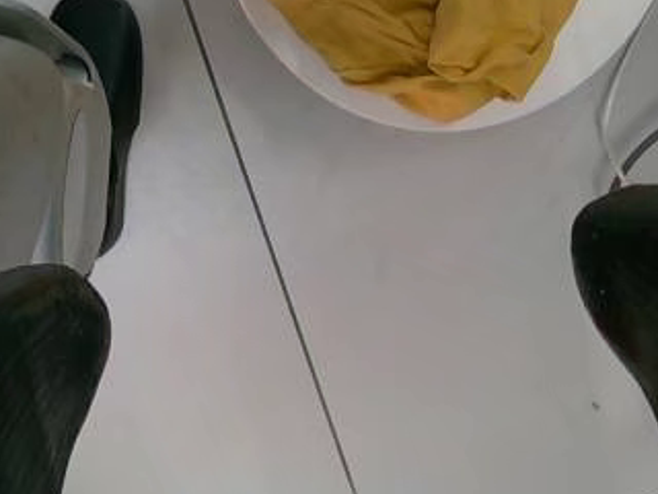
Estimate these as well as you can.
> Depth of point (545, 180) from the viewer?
Close to 69.2 cm.
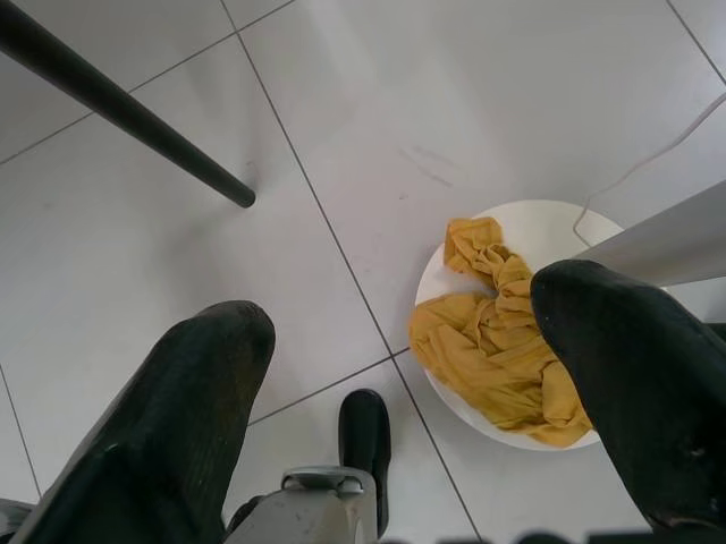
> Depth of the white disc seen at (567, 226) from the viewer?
Close to 63.4 cm.
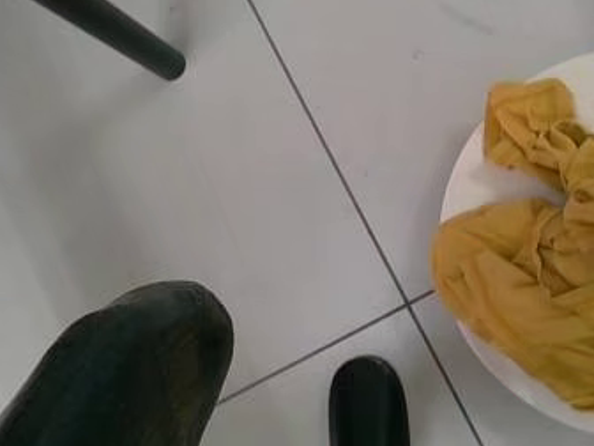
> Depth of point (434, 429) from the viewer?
Close to 66.8 cm.
